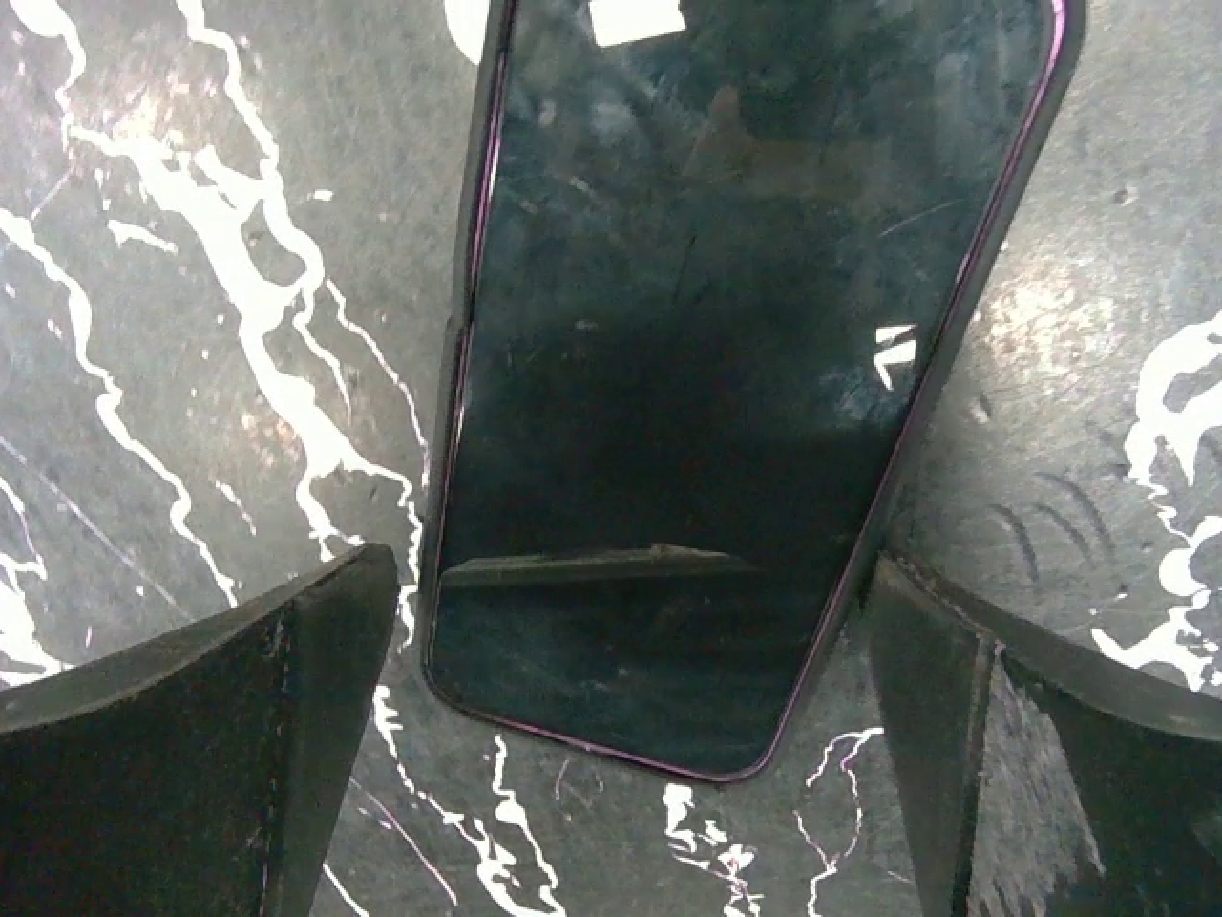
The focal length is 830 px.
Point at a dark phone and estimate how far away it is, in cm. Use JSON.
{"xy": [753, 161], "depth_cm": 11.9}
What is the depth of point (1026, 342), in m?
0.131
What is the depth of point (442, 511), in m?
0.156
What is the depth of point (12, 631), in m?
0.185
